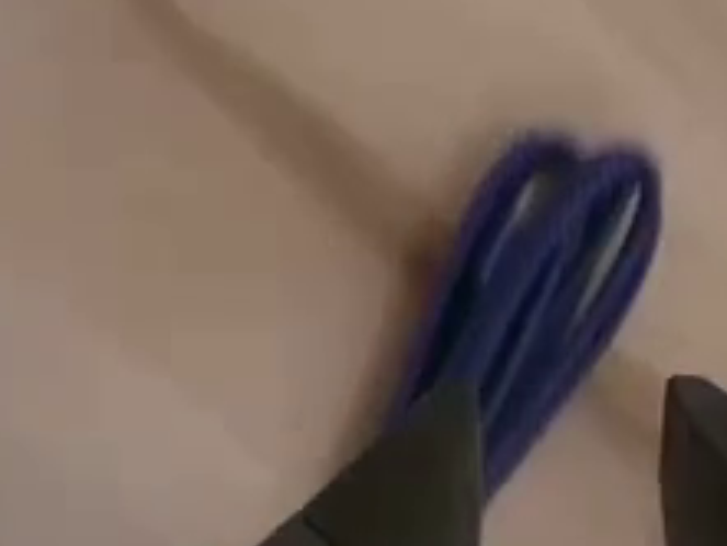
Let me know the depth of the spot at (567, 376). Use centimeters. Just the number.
18.4
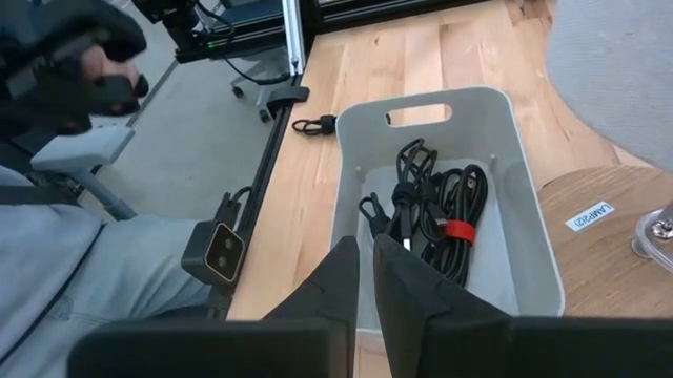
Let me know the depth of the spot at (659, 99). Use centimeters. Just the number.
9.1
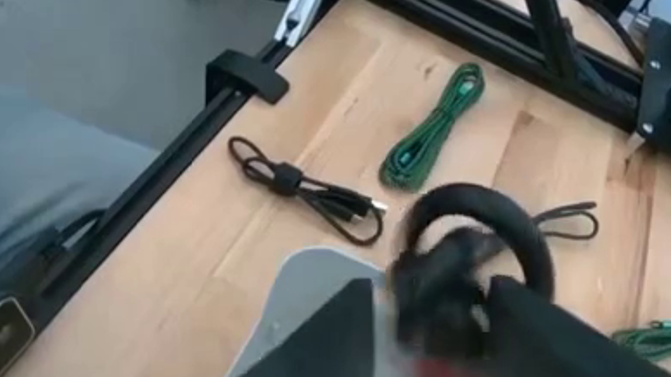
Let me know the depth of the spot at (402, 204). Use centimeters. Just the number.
41.0
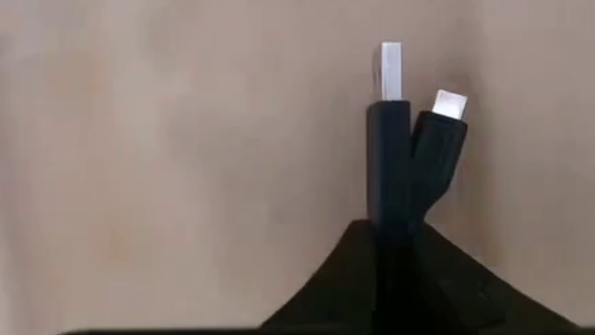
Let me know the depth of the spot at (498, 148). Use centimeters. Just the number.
10.6
